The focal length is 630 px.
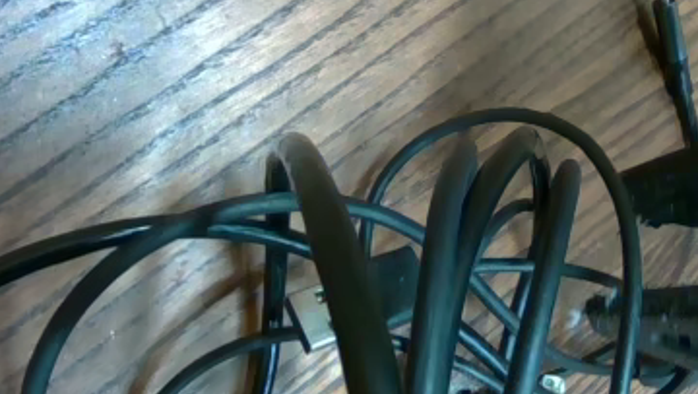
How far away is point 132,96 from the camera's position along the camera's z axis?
145mm

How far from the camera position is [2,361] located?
0.138 metres

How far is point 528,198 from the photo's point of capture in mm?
190

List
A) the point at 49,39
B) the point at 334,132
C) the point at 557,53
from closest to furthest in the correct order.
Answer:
the point at 49,39 < the point at 334,132 < the point at 557,53

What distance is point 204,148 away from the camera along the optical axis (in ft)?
0.497

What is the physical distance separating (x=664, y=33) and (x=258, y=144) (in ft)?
0.490

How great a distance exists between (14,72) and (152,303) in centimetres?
5.6

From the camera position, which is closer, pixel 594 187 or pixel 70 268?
pixel 70 268

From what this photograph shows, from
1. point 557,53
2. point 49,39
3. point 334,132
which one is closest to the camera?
point 49,39

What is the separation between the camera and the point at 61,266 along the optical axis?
14.1 centimetres

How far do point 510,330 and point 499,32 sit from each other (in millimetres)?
89

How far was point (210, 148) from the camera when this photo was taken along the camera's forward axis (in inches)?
6.00

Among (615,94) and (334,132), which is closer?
(334,132)

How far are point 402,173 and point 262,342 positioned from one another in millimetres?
58

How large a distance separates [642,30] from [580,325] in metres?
0.105

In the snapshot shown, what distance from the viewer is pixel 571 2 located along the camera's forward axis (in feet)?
0.640

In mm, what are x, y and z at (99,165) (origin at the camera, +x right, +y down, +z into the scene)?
(-53, -7, 143)

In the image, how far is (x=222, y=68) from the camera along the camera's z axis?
15.2 centimetres

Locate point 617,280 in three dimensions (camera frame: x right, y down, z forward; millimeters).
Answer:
(95, 30, 212)

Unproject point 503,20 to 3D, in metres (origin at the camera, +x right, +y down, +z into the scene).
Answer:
(0.046, -0.053, 0.185)

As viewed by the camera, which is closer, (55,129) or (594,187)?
(55,129)

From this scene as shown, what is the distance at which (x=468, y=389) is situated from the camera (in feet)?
0.595

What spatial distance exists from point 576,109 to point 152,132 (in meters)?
0.130
